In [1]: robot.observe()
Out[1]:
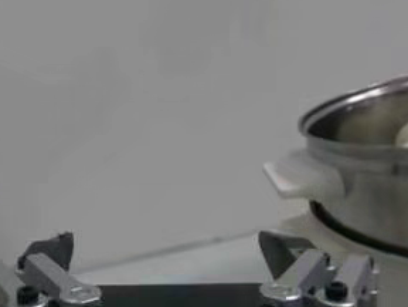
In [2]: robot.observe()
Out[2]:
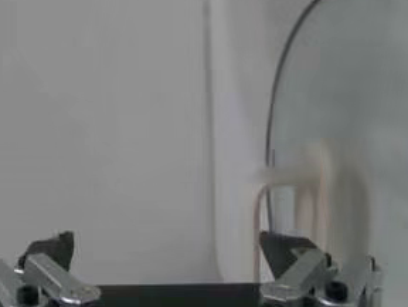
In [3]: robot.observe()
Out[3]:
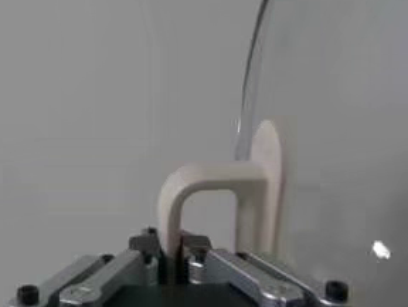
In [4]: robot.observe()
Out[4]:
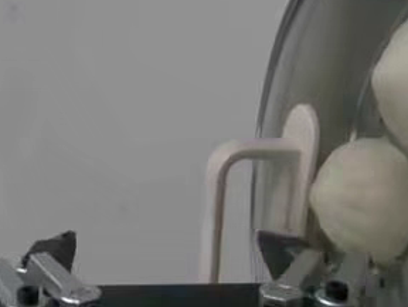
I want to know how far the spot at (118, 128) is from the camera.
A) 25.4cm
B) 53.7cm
B

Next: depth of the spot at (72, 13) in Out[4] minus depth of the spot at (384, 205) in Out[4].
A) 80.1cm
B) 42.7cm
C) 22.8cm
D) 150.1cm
C

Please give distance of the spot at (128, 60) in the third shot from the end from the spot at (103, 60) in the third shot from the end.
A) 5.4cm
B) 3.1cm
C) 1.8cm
B

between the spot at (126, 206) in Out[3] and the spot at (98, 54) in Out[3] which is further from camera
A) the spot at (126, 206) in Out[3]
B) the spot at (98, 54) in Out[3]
A

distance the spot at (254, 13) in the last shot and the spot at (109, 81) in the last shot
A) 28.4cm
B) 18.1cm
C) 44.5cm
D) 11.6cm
B

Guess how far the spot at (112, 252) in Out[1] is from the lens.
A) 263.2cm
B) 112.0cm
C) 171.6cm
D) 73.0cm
D

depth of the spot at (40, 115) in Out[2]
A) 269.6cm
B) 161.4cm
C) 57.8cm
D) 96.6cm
C

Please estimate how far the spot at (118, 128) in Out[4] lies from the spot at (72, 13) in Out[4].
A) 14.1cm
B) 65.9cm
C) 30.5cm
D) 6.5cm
A

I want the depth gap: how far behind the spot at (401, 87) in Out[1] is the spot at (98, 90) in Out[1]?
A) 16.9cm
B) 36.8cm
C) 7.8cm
A

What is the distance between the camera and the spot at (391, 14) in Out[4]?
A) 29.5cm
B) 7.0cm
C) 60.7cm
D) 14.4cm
A

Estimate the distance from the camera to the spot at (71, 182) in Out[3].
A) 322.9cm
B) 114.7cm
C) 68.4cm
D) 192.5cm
C

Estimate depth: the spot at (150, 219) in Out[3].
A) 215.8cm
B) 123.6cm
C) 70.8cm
C

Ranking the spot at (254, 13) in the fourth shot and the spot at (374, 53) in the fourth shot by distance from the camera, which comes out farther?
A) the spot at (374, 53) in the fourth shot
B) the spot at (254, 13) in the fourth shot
B

